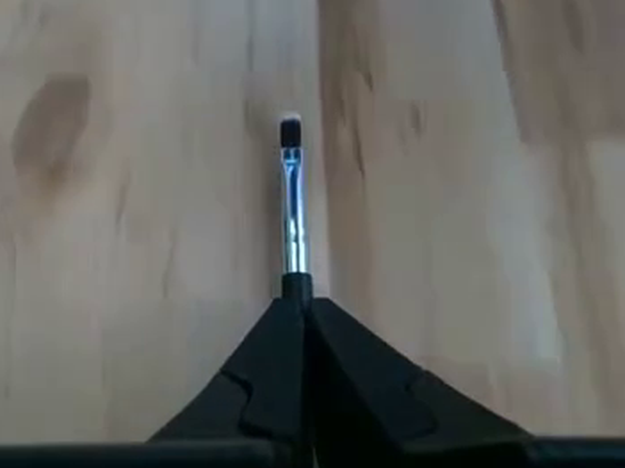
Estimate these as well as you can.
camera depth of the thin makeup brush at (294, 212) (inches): 4.8
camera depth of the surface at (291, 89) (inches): 5.3
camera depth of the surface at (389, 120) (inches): 5.2
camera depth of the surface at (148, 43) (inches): 5.4
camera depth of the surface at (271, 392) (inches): 2.7
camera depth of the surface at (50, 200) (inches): 4.8
